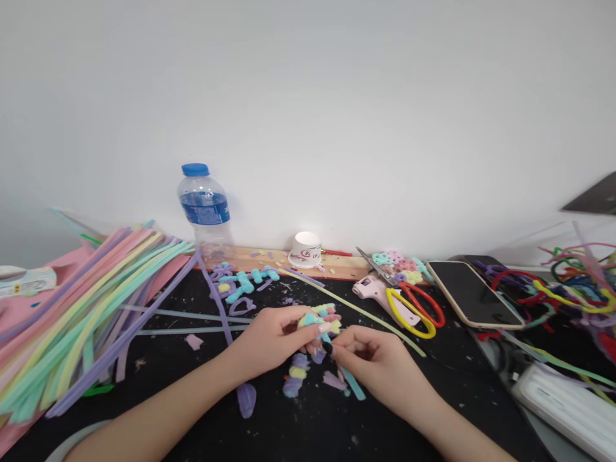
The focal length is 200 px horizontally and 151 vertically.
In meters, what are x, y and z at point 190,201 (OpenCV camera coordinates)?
(-0.189, -0.062, 0.328)

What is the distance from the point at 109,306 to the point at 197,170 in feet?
0.85

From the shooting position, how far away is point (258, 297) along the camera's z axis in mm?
328

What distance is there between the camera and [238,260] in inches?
16.03

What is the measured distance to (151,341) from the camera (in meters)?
0.26

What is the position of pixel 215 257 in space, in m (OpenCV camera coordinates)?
(-0.183, 0.071, 0.403)

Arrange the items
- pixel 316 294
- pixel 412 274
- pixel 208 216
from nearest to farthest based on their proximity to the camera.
pixel 208 216 → pixel 316 294 → pixel 412 274

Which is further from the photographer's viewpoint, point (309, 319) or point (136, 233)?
point (136, 233)

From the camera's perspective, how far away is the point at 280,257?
1.380 ft

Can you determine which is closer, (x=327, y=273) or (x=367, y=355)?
(x=367, y=355)

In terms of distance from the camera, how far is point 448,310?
343mm

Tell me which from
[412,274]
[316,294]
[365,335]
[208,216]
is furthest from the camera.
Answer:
[412,274]

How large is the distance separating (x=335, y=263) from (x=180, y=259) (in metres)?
0.30

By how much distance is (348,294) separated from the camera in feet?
1.15

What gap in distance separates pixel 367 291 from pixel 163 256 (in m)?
0.36

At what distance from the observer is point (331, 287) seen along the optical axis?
360 millimetres

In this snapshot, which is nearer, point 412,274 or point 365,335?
point 365,335

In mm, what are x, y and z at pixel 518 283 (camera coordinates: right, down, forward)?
(372, 123, 354)

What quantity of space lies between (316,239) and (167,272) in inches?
10.76

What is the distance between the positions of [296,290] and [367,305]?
0.12 metres

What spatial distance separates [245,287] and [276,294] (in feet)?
0.17

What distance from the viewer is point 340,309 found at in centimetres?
32.4

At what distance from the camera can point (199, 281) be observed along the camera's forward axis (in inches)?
13.80
